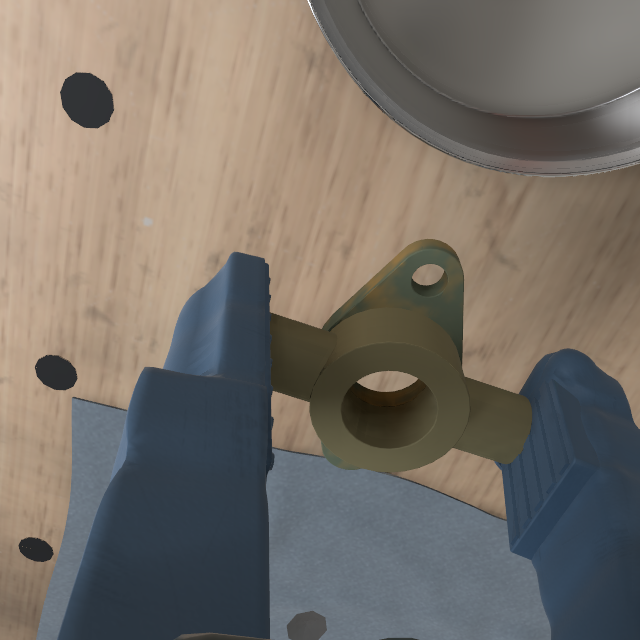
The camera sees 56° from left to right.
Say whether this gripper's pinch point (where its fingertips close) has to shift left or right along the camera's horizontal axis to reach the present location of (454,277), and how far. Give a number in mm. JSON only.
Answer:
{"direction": "right", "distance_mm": 47}

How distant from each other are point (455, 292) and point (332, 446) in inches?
1.85

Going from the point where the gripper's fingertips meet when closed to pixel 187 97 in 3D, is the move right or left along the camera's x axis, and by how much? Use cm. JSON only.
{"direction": "left", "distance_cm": 3.0}

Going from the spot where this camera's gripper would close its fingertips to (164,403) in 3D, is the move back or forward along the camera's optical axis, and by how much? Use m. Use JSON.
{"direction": "back", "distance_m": 0.065}

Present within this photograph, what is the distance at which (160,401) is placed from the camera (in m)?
0.085

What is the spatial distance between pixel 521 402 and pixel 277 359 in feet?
0.196

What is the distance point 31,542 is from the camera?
31.8 cm

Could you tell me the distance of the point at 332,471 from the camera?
281 mm

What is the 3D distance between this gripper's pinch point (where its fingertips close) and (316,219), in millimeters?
84

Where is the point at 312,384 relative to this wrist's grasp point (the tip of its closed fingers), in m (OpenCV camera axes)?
(0.014, 0.016, -0.014)

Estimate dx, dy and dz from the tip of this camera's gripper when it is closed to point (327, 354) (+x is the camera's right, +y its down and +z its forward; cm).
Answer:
(1.8, 0.9, -1.4)

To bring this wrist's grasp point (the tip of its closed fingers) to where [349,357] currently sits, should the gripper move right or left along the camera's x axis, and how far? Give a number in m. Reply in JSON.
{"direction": "right", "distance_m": 0.023}

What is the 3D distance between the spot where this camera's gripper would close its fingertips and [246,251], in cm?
8.7

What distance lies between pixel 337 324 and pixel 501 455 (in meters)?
0.050

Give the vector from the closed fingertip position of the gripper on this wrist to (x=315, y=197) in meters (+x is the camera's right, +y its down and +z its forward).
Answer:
(0.014, -0.044, 0.070)

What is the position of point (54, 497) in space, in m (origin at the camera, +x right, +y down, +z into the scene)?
(-0.134, 0.090, 0.302)

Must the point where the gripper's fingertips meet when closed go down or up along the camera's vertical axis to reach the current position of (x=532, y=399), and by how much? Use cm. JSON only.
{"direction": "down", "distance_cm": 2.0}

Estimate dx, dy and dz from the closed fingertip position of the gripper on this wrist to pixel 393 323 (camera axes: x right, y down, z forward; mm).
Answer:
(33, 2, -13)

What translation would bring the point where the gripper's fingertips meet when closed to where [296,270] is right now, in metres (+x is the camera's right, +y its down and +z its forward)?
(0.007, -0.018, 0.085)

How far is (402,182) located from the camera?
0.216m
